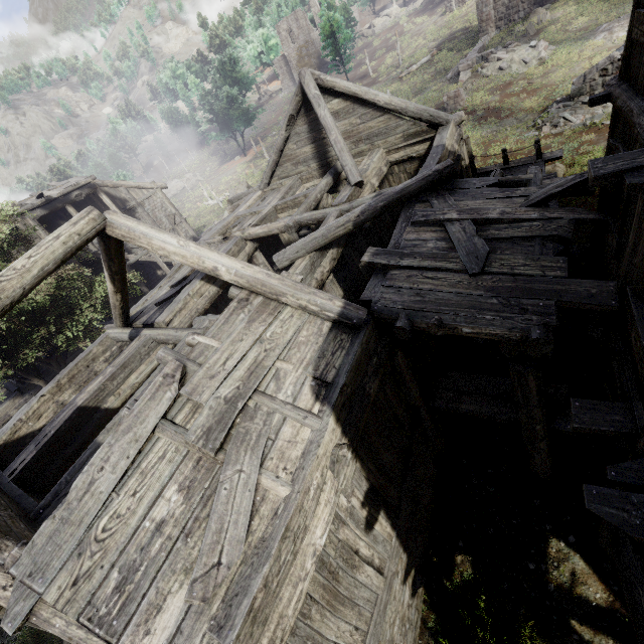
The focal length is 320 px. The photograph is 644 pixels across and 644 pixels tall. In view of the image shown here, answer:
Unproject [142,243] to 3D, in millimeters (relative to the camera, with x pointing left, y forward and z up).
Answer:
(3249, 5824, 1429)

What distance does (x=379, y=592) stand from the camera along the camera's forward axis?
16.5 ft

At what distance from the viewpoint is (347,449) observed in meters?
4.47

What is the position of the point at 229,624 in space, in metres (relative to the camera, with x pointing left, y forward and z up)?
(0.89, 3.10, -2.91)

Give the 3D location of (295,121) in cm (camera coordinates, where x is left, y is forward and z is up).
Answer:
(105, 1262, 787)

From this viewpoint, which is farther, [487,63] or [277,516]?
[487,63]

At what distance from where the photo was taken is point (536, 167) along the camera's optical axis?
292 inches

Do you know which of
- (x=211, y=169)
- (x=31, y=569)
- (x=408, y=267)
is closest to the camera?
(x=31, y=569)

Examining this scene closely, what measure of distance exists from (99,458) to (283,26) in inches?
3424

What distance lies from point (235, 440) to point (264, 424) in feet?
1.34

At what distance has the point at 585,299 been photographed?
459 centimetres

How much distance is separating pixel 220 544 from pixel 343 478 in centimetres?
168

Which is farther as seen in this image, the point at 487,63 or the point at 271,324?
the point at 487,63

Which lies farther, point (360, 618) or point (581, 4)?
point (581, 4)

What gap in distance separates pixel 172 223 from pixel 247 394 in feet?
78.3

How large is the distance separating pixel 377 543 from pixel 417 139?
1205cm

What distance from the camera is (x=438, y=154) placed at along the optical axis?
9461 millimetres

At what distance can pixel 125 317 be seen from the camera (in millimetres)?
9445

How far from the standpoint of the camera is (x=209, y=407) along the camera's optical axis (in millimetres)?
4207

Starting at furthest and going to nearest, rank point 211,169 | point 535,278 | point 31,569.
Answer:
1. point 211,169
2. point 535,278
3. point 31,569

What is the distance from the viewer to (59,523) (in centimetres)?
347

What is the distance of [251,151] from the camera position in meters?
56.9

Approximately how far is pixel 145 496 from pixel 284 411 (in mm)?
1865
